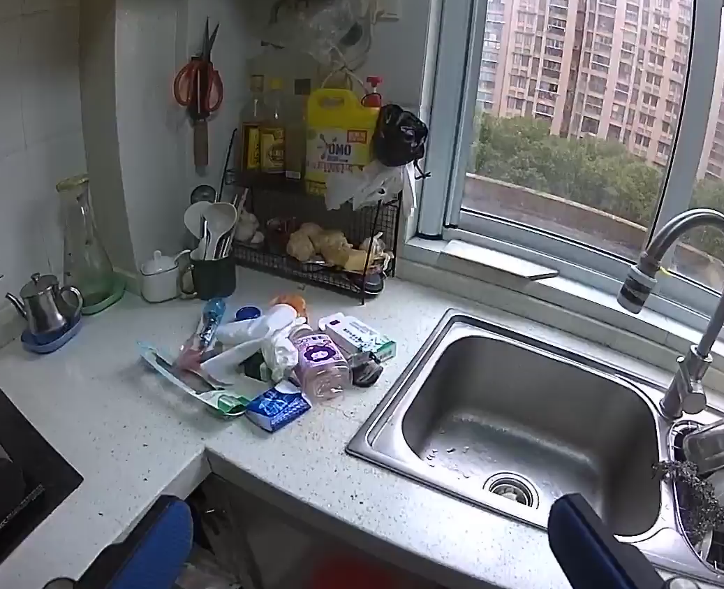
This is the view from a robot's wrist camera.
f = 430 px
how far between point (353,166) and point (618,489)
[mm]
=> 753 mm
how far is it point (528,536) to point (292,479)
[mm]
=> 274 mm
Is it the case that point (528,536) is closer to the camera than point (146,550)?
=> no
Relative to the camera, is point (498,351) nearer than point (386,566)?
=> no
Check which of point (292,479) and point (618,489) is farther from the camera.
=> point (618,489)
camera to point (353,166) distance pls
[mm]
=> 770 mm
